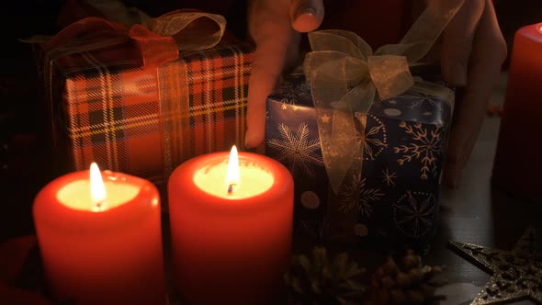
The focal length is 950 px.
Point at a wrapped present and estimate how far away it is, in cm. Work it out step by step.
Position in the image: (144, 92)
Edges: (47, 105), (247, 79)
Size in pixels = √((247 - 47)² + (105 - 79)²) = 202 px
Actual size ≈ 13.8 cm
Depth = focal length × actual size / size in pixels = 950 × 13.8 / 202 = 64.9 cm
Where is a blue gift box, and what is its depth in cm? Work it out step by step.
Position in the image: (381, 174)
Edges: (265, 133), (438, 194)
Size in pixels = √((438 - 265)² + (194 - 133)²) = 183 px
Actual size ≈ 12.1 cm
Depth = focal length × actual size / size in pixels = 950 × 12.1 / 183 = 62.8 cm
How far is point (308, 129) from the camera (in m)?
0.629
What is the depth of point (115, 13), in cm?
69.8
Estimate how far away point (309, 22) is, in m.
0.633
